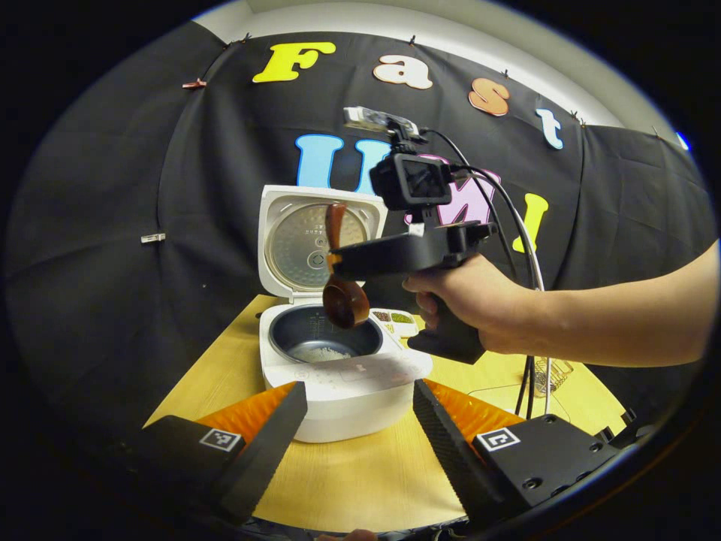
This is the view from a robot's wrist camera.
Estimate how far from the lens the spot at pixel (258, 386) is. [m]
About 0.387 metres.
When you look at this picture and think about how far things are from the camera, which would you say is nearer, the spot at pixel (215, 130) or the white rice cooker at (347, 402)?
The white rice cooker at (347, 402).
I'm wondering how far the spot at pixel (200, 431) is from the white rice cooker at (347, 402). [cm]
About 19.5 centimetres.
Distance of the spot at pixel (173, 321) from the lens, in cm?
About 73.7 centimetres.
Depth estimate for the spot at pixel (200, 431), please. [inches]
About 2.3 inches.
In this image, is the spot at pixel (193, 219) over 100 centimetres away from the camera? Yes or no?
No.
